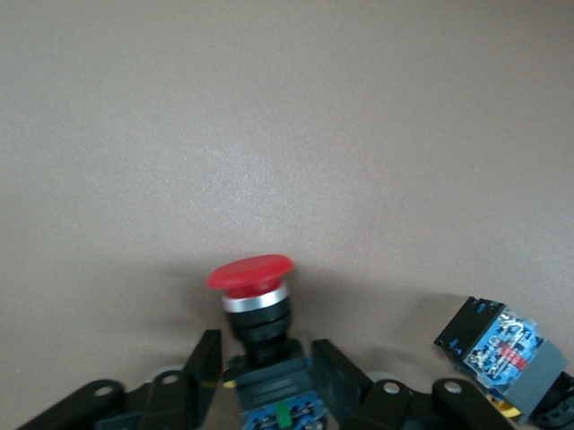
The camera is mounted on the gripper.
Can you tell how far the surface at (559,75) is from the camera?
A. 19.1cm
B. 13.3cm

A.

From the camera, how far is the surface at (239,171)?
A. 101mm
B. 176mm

B.

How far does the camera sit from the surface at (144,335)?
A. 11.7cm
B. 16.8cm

B.

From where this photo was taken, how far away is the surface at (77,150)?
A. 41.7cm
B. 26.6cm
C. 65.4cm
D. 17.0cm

D.

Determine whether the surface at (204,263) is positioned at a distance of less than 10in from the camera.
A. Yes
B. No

A.

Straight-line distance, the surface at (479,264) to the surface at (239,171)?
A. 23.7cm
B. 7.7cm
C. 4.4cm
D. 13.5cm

D.

